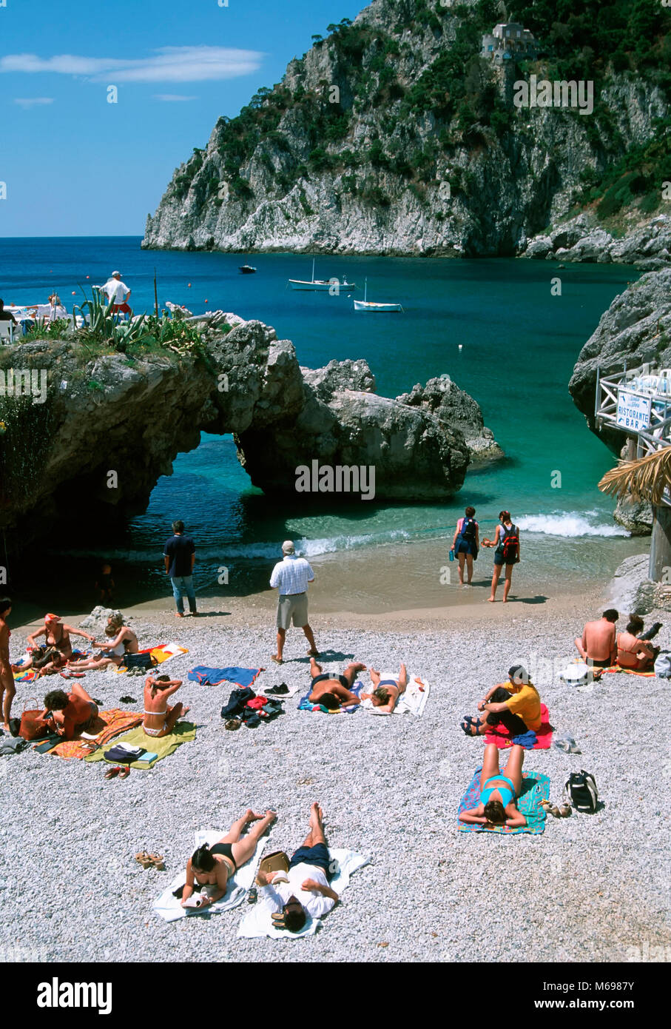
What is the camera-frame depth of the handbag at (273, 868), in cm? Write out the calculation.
Opposite edges: (285, 853), (258, 885)
Physical size parallel to the image plane ≈ 38.1 cm
Size in the image = √((285 - 258)² + (885 - 853)²) = 42 px
Focal length ≈ 810 px
Distance from the camera = focal length · physical size / size in the image = 810 · 38.1 / 42 = 734.8 cm
